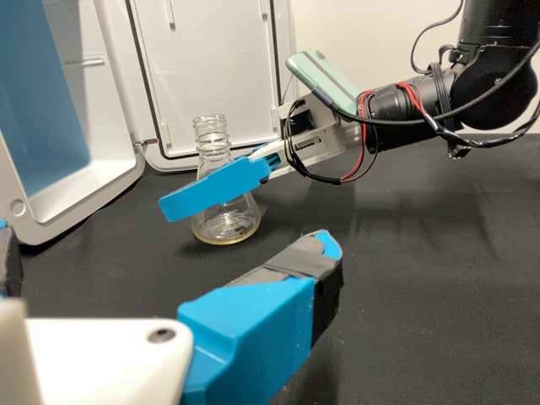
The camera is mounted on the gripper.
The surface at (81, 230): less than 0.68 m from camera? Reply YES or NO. YES
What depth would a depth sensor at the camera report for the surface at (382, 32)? 0.662 m
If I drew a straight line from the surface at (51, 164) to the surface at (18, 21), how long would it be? 0.194 m
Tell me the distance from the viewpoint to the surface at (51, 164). 0.575 m
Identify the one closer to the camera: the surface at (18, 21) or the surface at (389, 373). the surface at (389, 373)
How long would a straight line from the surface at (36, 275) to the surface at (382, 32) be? 0.633 m
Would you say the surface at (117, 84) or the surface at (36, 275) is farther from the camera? the surface at (117, 84)
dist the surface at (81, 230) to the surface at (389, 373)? 0.401 m
